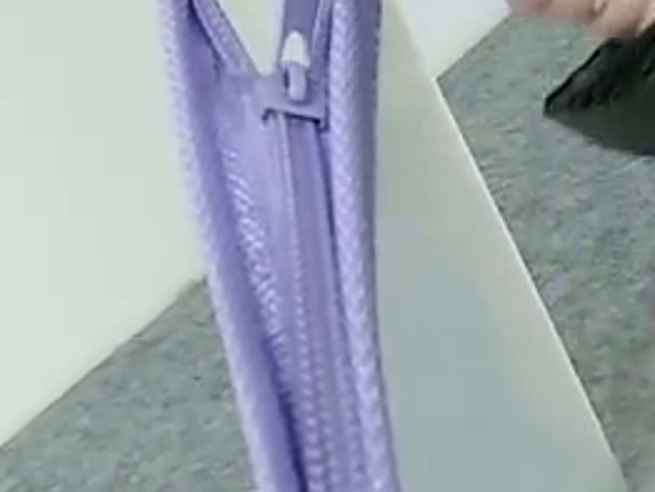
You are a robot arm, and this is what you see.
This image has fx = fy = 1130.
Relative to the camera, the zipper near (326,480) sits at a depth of 11.6 centimeters.
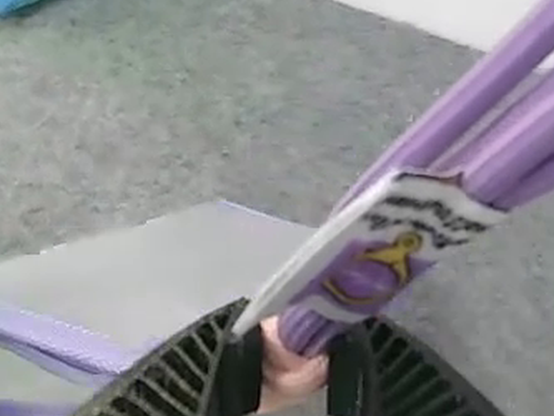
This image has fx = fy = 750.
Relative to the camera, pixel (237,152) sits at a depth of 45.4 centimeters.
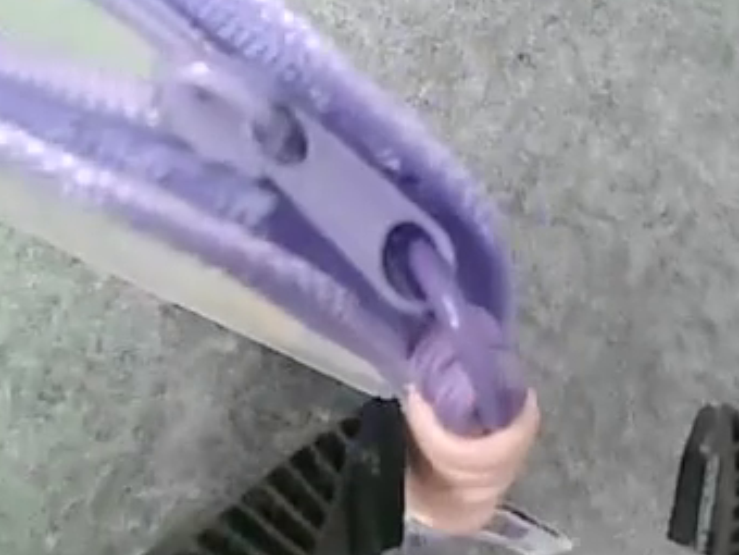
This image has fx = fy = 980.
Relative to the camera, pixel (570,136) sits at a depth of 31.0 centimeters.
